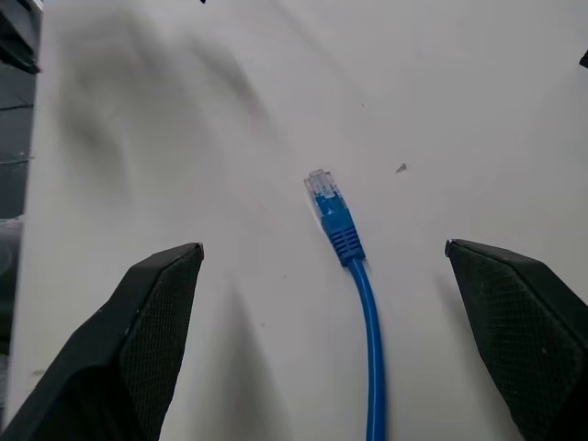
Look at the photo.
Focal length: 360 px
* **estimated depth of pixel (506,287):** 7 centimetres
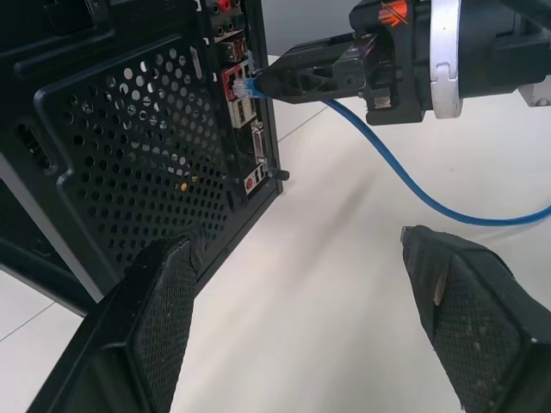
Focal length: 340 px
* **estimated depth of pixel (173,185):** 21 centimetres
